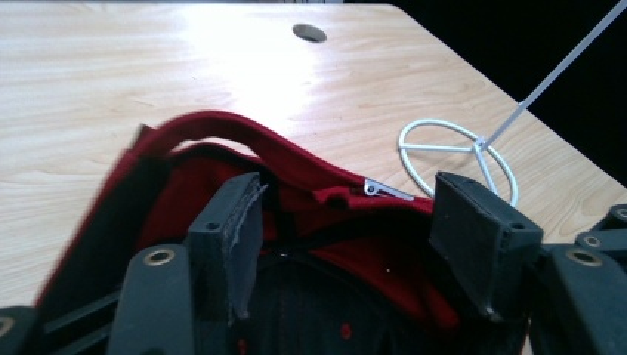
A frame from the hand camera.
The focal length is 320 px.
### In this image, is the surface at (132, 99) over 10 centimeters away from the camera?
Yes.

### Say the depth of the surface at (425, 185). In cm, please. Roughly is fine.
30 centimeters.

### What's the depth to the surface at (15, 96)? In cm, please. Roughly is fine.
25 centimeters.

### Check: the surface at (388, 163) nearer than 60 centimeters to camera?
Yes.

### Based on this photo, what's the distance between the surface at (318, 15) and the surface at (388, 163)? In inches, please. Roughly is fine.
12 inches.

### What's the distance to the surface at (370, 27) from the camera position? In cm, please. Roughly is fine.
51 centimeters.

